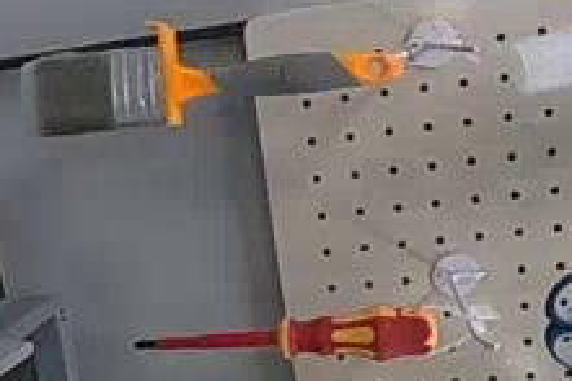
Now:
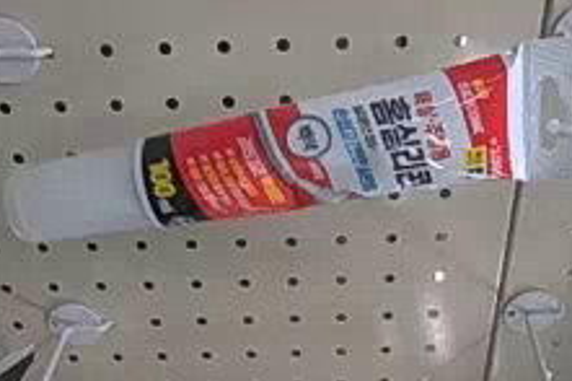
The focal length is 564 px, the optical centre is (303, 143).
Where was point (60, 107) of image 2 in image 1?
[464, 83]
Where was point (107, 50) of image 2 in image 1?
[501, 37]
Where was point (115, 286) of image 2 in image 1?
[491, 235]
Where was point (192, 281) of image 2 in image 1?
[554, 225]
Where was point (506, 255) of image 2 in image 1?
out of view
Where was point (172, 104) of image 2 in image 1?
hidden
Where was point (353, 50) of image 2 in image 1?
out of view
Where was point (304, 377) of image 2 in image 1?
out of view
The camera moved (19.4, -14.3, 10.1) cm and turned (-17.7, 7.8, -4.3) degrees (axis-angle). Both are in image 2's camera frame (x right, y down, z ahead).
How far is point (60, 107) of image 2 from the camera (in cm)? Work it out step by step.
Same point in image 1: (464, 83)
Lens distortion: small
With the camera's turn undone = (464, 83) rotated by (17.7, -7.8, 4.3) degrees = (404, -90)
Disparity in x = 404 - 60 = 344 px
Pixels from centre = 404 - 303 = 101 px
Depth = (focal length * move right - pixels from centre * move ahead) / disparity = (564 * 19.4 - 101 * 10.1) / 344 = (10941.6 - 1020.1) / 344 = 9921.5 / 344 = 28.8 cm
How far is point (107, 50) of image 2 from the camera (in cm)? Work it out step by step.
Same point in image 1: (501, 37)
Lens distortion: small
With the camera's turn undone = (501, 37) rotated by (17.7, -7.8, 4.3) degrees = (449, -138)
Disparity in x = 449 - 107 = 342 px
Pixels from centre = 449 - 303 = 146 px
Depth = (focal length * move right - pixels from centre * move ahead) / disparity = (564 * 19.4 - 146 * 10.1) / 342 = (10941.6 - 1474.6) / 342 = 9467 / 342 = 27.7 cm
